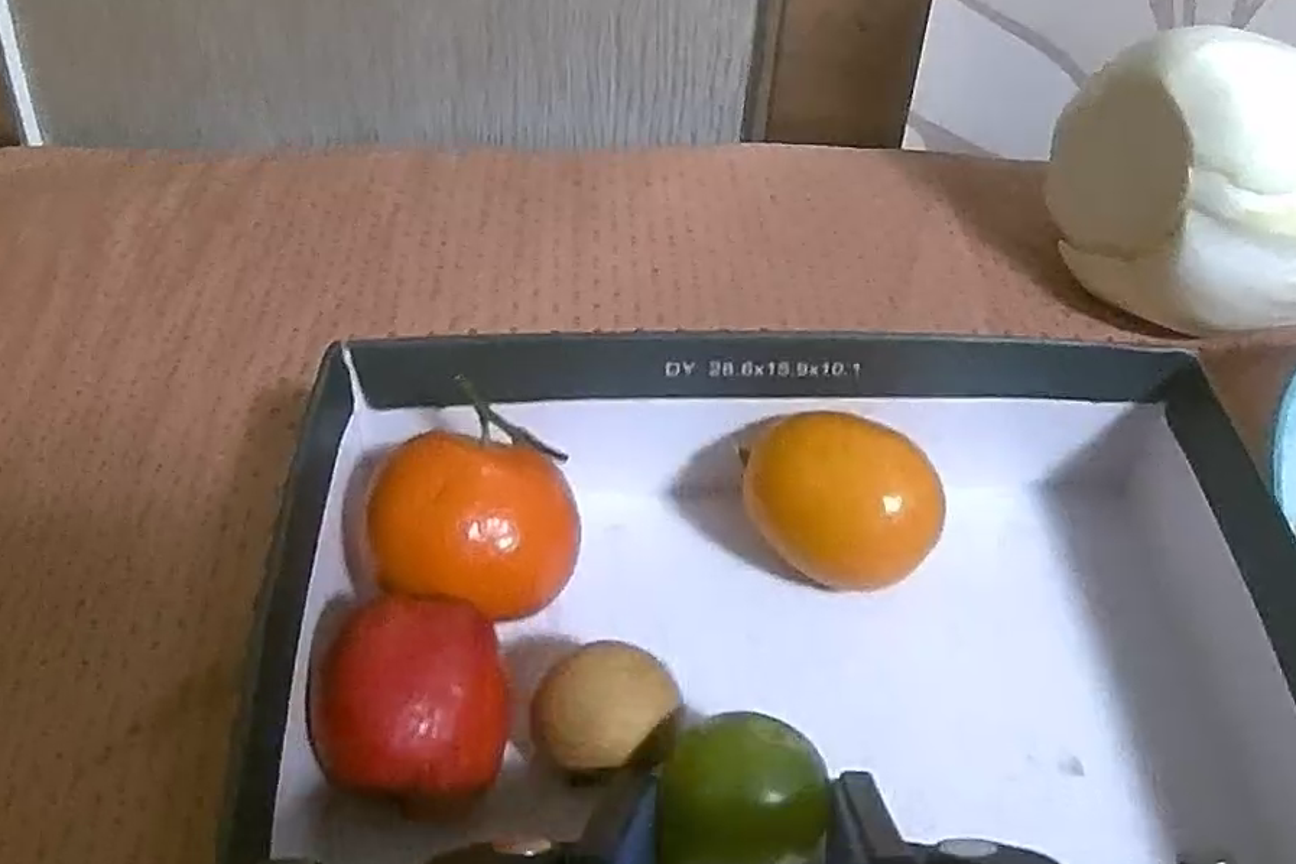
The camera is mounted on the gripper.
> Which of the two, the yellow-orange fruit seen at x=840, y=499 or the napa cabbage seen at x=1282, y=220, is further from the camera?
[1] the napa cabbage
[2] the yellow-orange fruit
1
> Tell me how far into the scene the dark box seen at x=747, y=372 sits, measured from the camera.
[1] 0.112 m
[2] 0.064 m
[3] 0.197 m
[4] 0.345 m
3
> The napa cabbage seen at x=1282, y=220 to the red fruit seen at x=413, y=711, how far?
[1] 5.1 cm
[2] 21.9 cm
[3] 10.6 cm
2
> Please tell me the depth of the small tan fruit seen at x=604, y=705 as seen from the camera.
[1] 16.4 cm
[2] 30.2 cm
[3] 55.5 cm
1
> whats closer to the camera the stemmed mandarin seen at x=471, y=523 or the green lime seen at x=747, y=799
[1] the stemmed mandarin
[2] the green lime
2
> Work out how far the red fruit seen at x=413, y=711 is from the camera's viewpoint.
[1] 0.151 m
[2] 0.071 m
1
